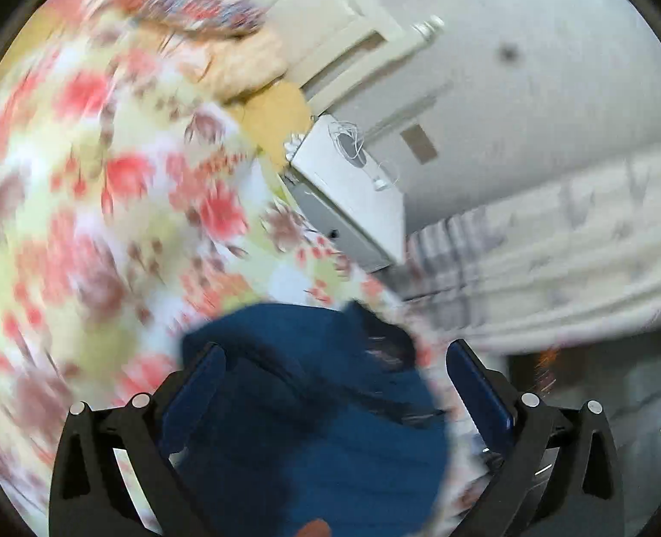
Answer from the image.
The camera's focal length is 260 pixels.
Give me the depth of the point at 447,223. (Unit: cm) Don't use digits.
Ninety-six centimetres
Give the depth of the point at 118,178 relative to the camera. (Unit: cm) Don't use digits.
Seventeen centimetres
Which one's further back, the point at 469,467 or the point at 144,178?
The point at 469,467
